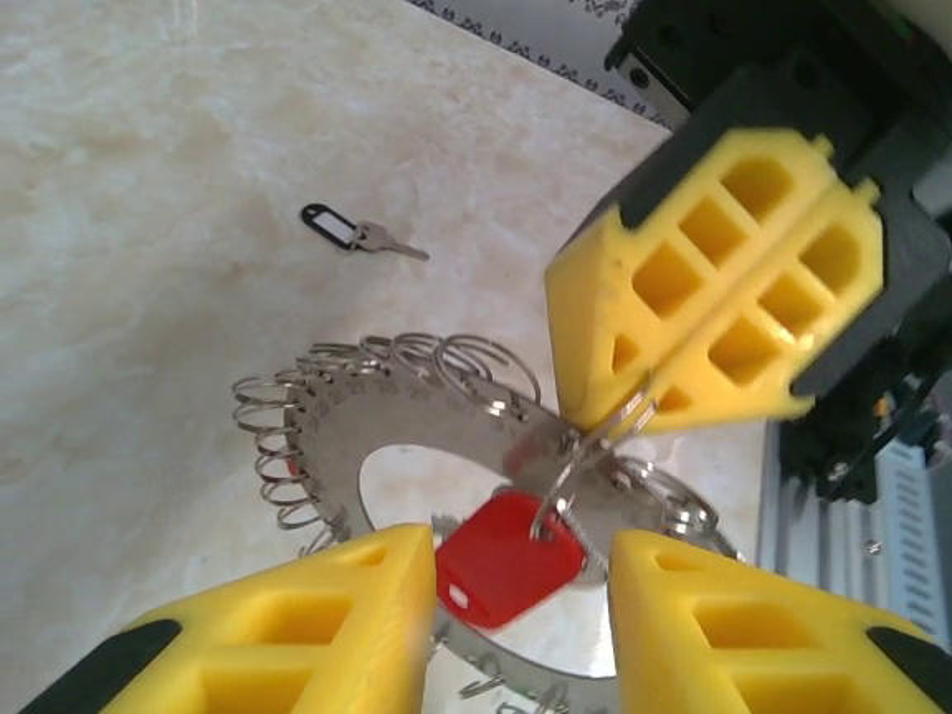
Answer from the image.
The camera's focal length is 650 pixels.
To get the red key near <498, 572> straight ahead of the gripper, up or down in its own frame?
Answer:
Go down.
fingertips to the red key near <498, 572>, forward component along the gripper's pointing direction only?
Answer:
Around 0.026 meters to go.
